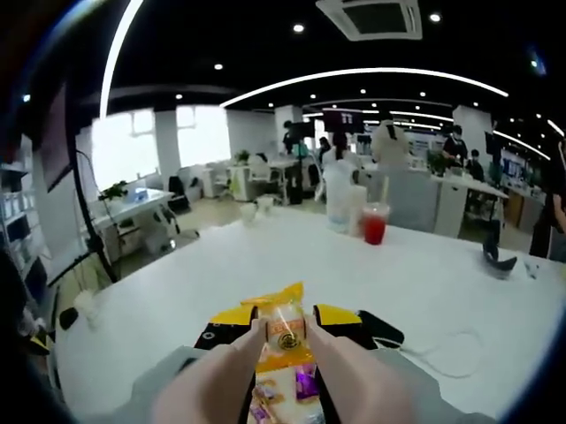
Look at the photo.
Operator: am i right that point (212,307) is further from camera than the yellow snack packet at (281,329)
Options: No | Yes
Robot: Yes
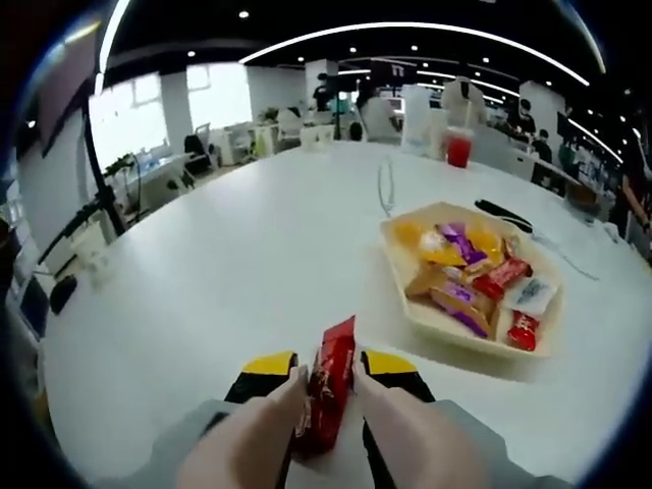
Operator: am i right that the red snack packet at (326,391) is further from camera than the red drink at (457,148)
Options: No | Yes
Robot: No
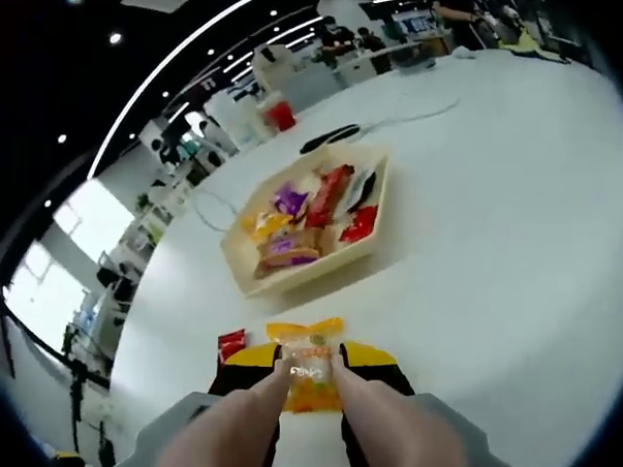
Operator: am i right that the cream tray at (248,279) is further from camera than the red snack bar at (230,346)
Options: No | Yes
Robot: Yes
